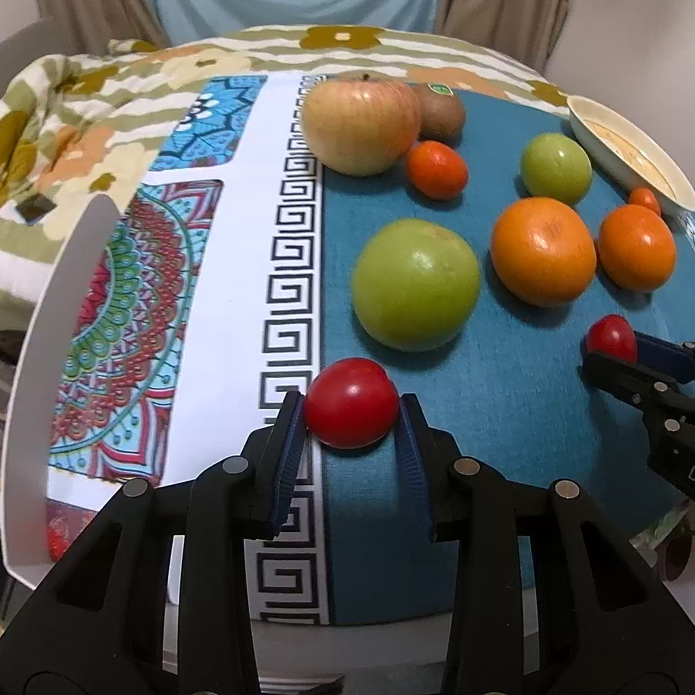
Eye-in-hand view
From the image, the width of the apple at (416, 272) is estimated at 1.9 inches.
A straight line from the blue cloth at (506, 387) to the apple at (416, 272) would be 2.9 inches long.
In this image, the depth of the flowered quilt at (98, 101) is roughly 23.5 inches.
